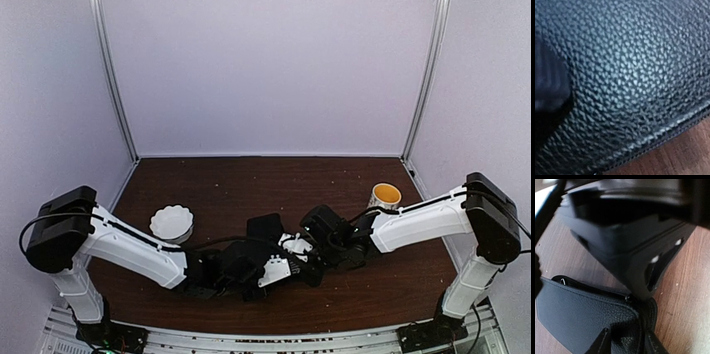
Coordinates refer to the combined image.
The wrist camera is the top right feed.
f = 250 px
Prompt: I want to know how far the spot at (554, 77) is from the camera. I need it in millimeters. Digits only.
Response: 66

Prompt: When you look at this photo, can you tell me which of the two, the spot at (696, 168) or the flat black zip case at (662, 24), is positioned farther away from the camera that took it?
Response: spot at (696, 168)

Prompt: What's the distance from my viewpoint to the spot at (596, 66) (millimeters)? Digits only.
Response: 78

